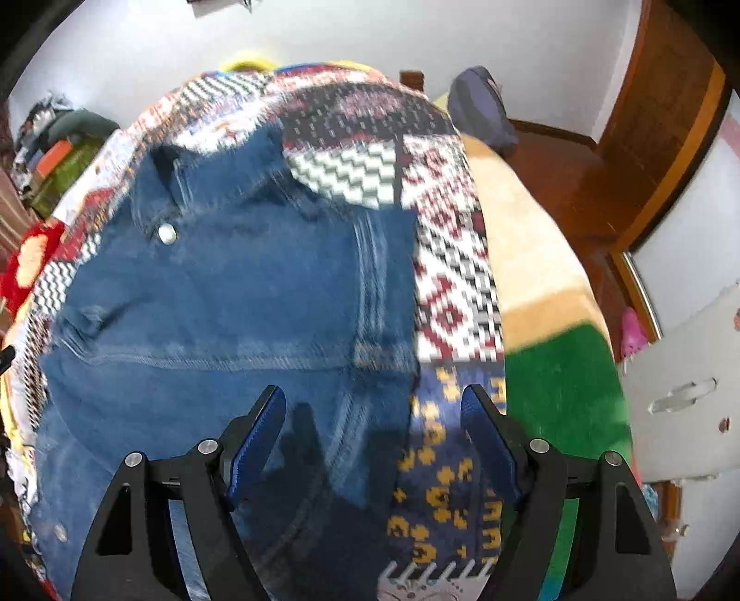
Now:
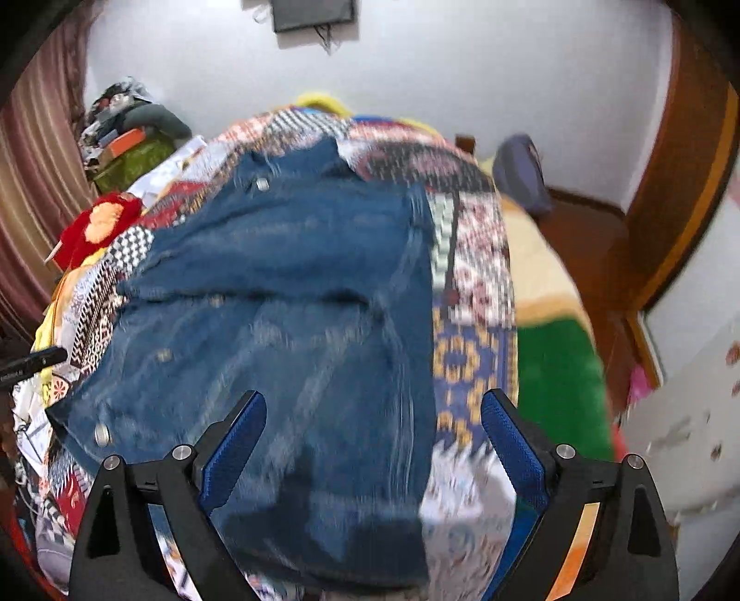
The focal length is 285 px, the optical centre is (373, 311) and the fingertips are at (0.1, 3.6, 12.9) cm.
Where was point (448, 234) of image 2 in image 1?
[388, 203]
